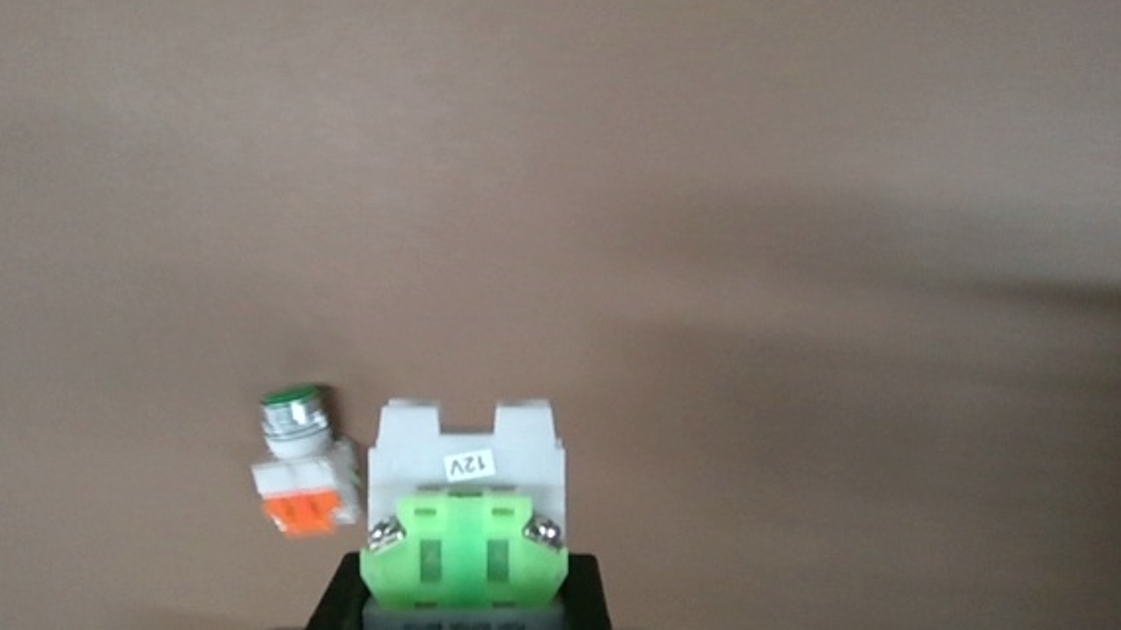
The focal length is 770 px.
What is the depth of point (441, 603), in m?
0.143
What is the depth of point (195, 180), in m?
0.341
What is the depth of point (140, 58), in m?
0.331
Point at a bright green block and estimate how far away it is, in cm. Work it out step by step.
Location: (463, 554)
Edges: (362, 550), (563, 550)
Span in pixels = 563 − 362 = 201 px
Actual span ≈ 3.8 cm
Distance from the camera = focal length × actual span ÷ span in pixels = 770 × 3.8 ÷ 201 = 14.6 cm
